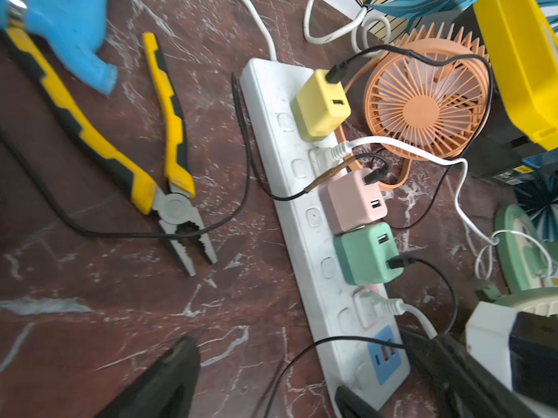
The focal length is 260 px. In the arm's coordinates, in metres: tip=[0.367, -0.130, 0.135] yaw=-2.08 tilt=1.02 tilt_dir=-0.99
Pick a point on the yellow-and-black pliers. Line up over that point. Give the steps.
Yellow-and-black pliers: at (173, 205)
Going straight down, the gripper lands at: (214, 330)
Gap right in the picture ≈ -0.043 m
Gap up in the picture ≈ 0.075 m
Picture right, in the arm's axes = (cos(yaw), sin(yaw)) = (cos(-2.08), sin(-2.08)) = (-0.487, -0.873)
Picture up, in the arm's axes = (-sin(yaw), cos(yaw)) = (0.873, -0.487)
Move = gap right × picture right + gap up × picture up = -0.043 × (-0.487, -0.873) + 0.075 × (0.873, -0.487) = (0.086, 0.001) m
Target = tip + move = (0.367, -0.130) + (0.086, 0.001) = (0.453, -0.129) m
Distance to move = √(0.086² + 0.001²) = 0.086 m
Lined up before the move (within 0.02 m)? 0.086 ≥ 0.02, so no
